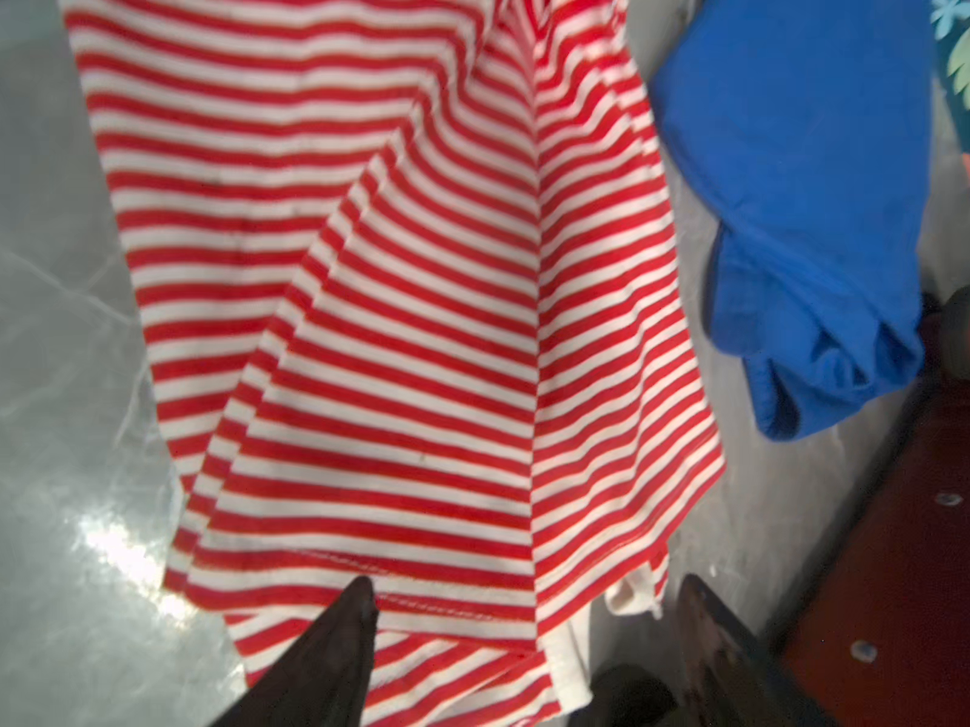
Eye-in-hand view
Getting the red-and-white striped cloth seen at (413, 315) to the folded blue cloth seen at (802, 188) means moving it which way on screen, right or left?
Answer: right
From the camera's viewpoint, does the red-and-white striped cloth seen at (413, 315) sit closer or farther than the folded blue cloth seen at (802, 188)?
Answer: closer
Looking at the picture, is the red-and-white striped cloth seen at (413, 315) down or up from the folded blue cloth seen at (802, 188)? Just say which.
Answer: down
